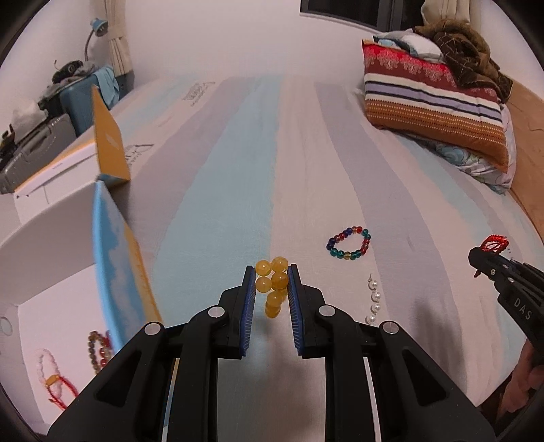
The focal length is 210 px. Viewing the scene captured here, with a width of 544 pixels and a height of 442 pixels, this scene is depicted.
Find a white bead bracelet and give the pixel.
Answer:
[48,371]

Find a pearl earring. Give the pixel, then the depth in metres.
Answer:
[374,301], 0.224 metres

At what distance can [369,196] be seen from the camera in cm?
36.1

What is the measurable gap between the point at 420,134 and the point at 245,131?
652 millimetres

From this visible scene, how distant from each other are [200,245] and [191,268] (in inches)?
1.42

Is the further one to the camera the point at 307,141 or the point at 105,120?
the point at 307,141

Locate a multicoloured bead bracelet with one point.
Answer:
[349, 243]

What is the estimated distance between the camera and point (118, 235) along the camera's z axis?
17.6 centimetres

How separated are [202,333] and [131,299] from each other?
125 millimetres

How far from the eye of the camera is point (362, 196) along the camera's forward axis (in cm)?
36.0

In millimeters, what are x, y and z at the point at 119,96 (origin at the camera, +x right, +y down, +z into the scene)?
(-860, -724, 782)

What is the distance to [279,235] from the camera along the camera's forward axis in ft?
0.94

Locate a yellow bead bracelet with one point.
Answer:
[274, 286]

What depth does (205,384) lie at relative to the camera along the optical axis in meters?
0.04

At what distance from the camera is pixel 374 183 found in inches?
15.57

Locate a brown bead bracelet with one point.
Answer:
(99, 350)

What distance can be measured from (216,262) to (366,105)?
0.79 m

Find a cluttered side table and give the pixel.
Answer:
(41, 136)

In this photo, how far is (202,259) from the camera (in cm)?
25.2

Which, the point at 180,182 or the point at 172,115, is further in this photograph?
the point at 172,115

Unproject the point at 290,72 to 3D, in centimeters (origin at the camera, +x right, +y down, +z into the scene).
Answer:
(10.1, -78.4, 87.6)

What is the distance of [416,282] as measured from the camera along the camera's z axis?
9.48 inches

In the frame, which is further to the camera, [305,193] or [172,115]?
[172,115]
